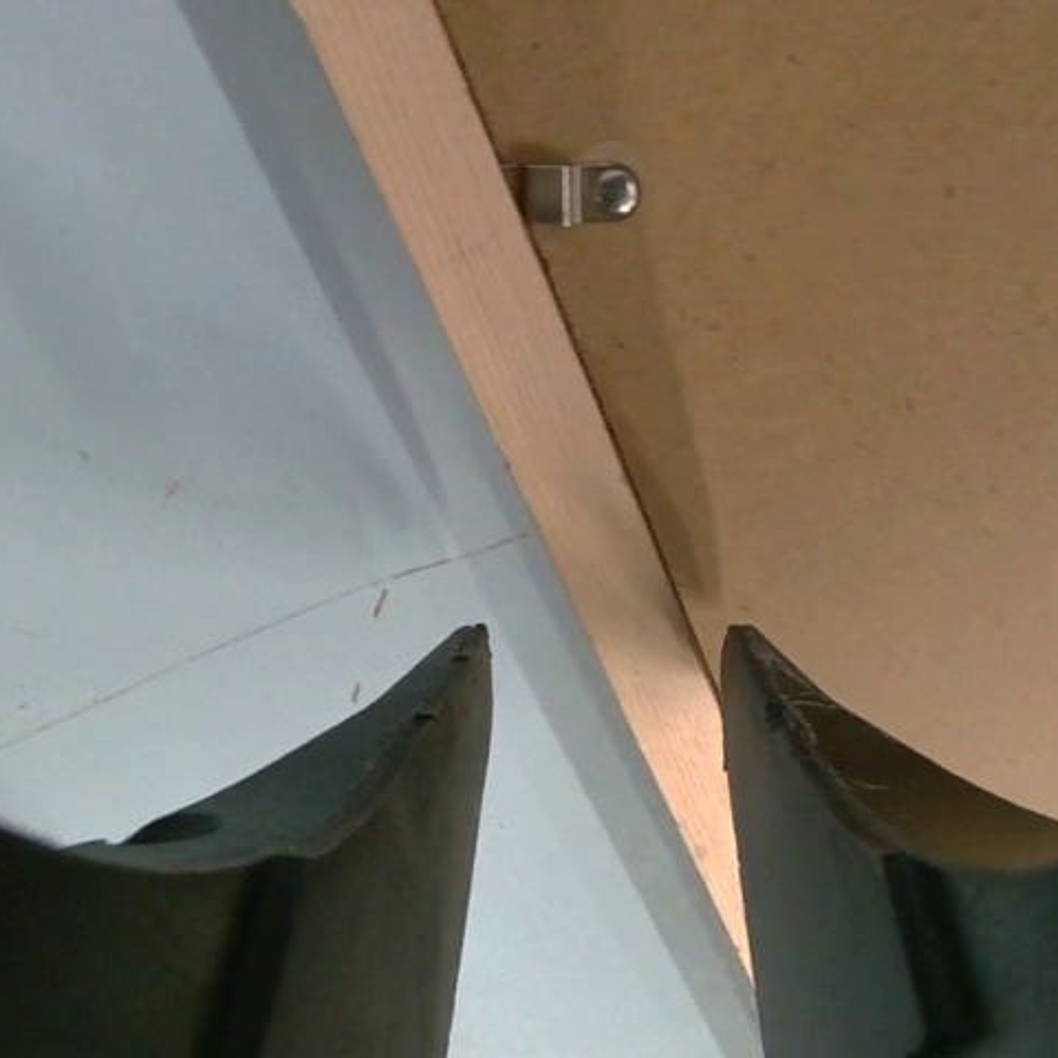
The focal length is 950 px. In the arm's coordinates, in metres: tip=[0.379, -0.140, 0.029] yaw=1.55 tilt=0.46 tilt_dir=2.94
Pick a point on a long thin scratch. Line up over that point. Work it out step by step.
Long thin scratch: at (102, 699)
Spot straight below the gripper: (601, 645)
Error right in the image ~ -0.089 m
Error up in the image ~ -0.017 m
Image right, in the arm's axes = (cos(yaw), sin(yaw)) = (cos(1.55), sin(1.55)) = (0.021, 1.000)
Image up, in the arm's axes = (-sin(yaw), cos(yaw)) = (-1.000, 0.021)
Move = error right * image right + error up * image up = -0.089 * (0.021, 1.000) + (-0.017) * (-1.000, 0.021) = (0.015, -0.089) m
New position = tip + move = (0.379, -0.140) + (0.015, -0.089) = (0.394, -0.229) m
Distance to move = sqrt(0.015**2 + (-0.089)**2) = 0.090 m
Lined up before the move (within 0.02 m)? 0.090 >= 0.02, so no
